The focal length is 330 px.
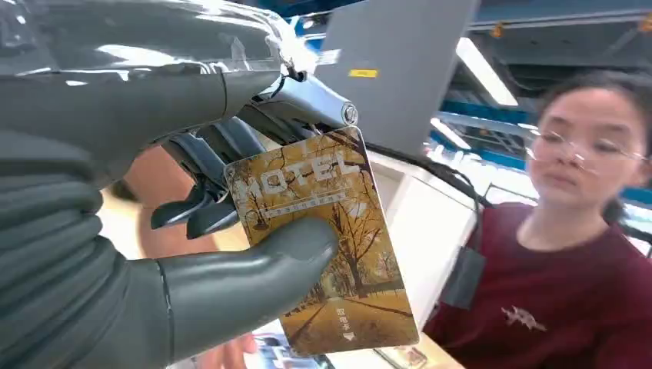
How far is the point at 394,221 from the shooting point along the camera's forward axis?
473 millimetres
